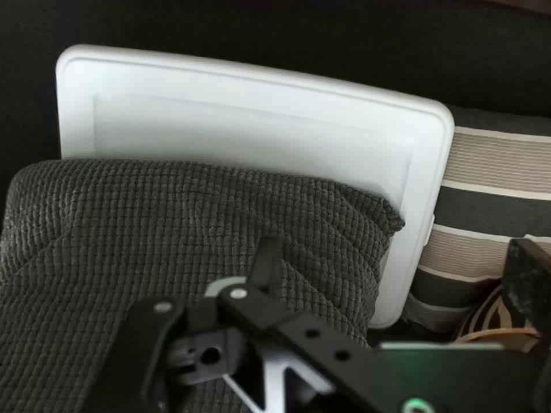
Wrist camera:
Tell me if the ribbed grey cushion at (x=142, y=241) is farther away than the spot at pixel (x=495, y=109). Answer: No.
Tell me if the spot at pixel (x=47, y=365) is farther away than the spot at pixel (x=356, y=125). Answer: No.
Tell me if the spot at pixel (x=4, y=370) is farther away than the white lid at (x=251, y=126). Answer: No.
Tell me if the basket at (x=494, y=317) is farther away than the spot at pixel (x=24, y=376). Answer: Yes.
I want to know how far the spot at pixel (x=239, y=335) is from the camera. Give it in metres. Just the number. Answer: 0.110
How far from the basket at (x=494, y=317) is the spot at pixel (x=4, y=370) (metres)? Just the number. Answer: 0.635
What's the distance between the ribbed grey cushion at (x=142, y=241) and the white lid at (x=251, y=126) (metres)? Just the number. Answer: 0.217
